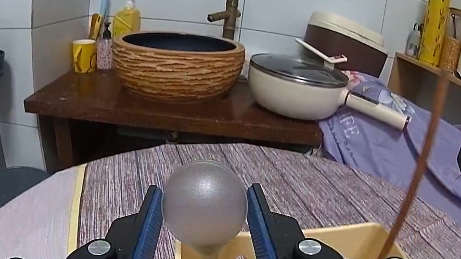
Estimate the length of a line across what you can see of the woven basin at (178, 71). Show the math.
True size ≈ 34.6 cm
Opposite edges: (112, 63), (240, 72)
Apparent size = √((240 − 112)² + (72 − 63)²) = 128 px
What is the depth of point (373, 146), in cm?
66.5
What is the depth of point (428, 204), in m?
0.42
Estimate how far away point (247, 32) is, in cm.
107.0
